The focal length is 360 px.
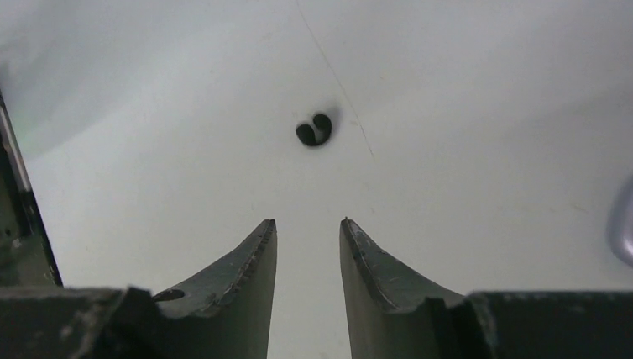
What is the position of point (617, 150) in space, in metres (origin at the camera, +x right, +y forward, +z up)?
(0.189, 0.228, 0.018)

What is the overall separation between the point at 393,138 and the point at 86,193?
27.6cm

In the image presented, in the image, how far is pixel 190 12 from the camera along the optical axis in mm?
299

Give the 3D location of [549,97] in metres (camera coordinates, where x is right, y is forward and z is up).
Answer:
(0.152, 0.237, 0.054)

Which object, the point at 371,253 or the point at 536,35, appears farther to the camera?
the point at 536,35

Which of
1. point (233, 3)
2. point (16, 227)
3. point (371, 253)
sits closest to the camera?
point (371, 253)

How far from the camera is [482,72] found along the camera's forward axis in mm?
247

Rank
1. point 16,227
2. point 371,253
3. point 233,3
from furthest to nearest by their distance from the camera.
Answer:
1. point 16,227
2. point 233,3
3. point 371,253

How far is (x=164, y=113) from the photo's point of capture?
11.98 inches

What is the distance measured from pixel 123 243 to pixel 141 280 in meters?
0.04

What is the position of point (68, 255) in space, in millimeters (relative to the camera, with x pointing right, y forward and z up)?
(-231, 328, -70)

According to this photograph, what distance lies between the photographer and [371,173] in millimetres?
264

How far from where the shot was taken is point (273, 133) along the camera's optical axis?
0.922 feet

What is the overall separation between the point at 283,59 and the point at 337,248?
150 mm

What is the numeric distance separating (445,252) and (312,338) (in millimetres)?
118

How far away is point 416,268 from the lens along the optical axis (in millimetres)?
255

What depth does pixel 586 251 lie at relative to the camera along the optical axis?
231mm

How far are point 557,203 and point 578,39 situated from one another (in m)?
0.11

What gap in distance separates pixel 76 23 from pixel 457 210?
366 mm

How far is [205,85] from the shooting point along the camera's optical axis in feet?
0.97

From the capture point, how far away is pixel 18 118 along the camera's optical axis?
34.2 centimetres

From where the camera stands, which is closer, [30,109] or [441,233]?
[441,233]

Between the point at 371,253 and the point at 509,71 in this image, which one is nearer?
the point at 371,253
